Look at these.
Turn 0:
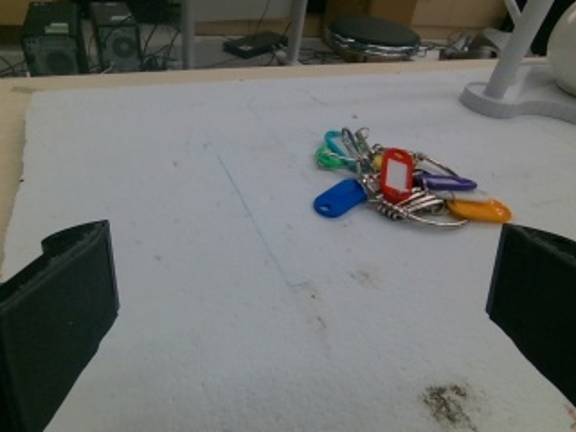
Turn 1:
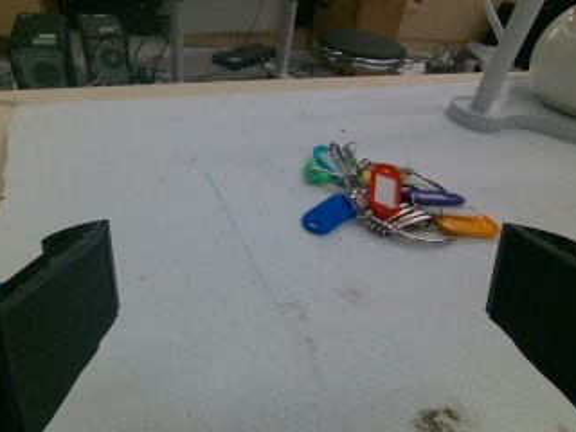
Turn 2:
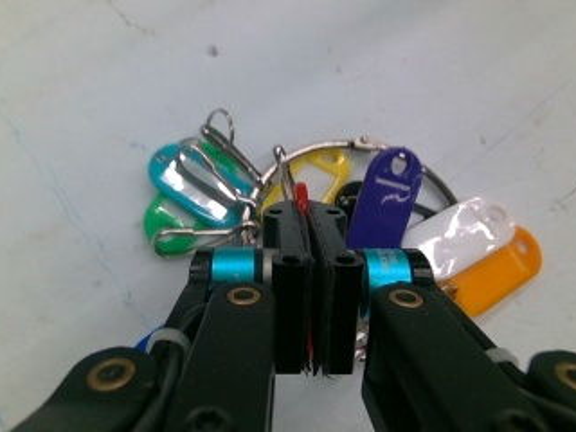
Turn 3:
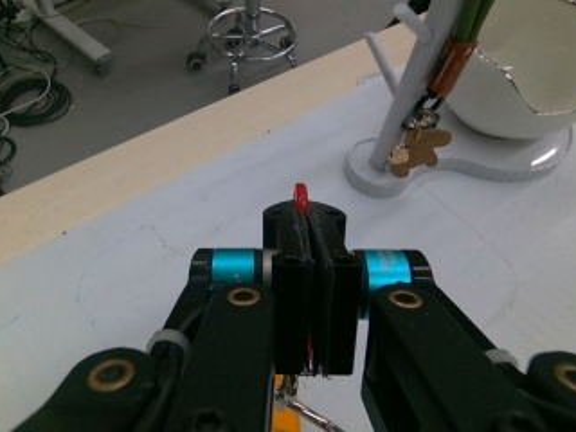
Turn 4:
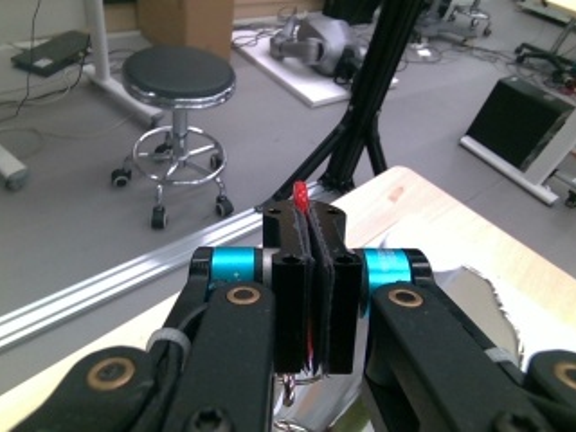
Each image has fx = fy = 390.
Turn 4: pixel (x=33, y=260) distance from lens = 41.5 in
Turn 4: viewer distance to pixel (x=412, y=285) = 3.1 in
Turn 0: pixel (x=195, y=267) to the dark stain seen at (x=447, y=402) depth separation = 1.4 in
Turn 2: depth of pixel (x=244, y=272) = 3.4 in
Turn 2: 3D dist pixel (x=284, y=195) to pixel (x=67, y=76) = 4.5 in
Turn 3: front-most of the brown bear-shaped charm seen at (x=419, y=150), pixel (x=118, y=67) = The brown bear-shaped charm seen at (x=419, y=150)
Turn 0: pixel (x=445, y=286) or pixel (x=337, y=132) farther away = Pixel (x=337, y=132)
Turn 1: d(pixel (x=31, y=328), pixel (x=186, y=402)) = 4.7 in
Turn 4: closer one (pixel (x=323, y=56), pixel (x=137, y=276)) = Pixel (x=137, y=276)
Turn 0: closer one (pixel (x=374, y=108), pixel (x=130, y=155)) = Pixel (x=130, y=155)
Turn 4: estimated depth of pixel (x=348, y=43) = 80.3 in
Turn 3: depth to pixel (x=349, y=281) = 3.2 in
